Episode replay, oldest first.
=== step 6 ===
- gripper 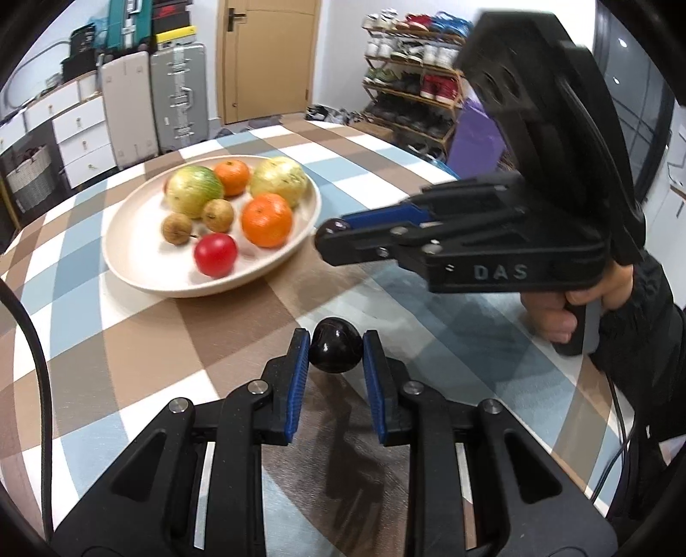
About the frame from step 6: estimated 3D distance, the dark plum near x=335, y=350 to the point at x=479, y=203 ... 12.1cm
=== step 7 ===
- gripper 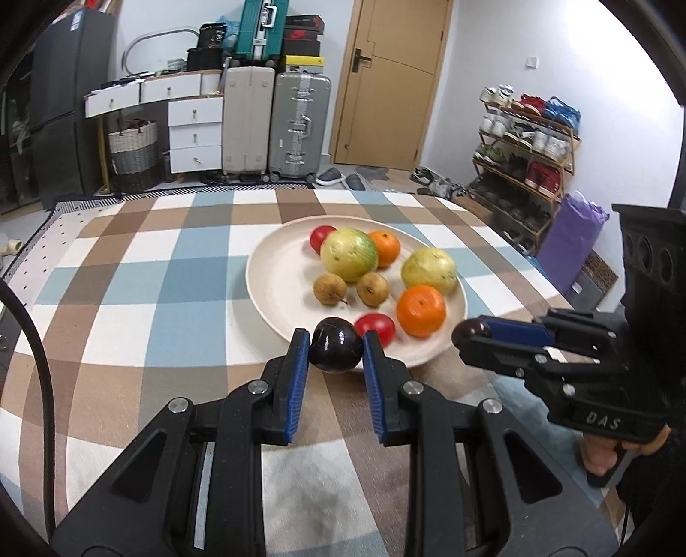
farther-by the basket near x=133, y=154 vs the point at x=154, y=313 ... 97.6cm
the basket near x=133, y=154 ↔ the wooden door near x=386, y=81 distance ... 200.6cm
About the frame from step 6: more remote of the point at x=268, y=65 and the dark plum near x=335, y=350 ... the point at x=268, y=65
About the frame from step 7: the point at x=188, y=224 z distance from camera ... 29.4cm
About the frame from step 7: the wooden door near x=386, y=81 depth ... 180.6cm
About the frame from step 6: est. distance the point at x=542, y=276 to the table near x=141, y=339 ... 21.5cm
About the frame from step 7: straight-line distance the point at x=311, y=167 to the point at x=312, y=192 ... 134.3cm
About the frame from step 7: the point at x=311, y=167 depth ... 164.7cm
